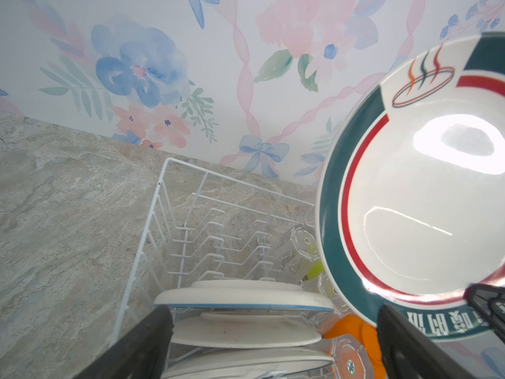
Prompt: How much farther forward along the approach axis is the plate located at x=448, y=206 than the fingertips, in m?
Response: About 0.080 metres.

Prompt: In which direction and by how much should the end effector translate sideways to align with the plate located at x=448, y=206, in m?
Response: 0.137 metres to the right.

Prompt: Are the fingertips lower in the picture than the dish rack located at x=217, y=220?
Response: Yes.

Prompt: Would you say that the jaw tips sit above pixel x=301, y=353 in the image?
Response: Yes.

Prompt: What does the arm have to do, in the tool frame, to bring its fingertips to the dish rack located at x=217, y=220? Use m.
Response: 0.115 metres to the left, 0.155 metres down, 0.313 metres forward.

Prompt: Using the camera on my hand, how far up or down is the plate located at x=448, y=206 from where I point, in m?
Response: 0.007 metres up.

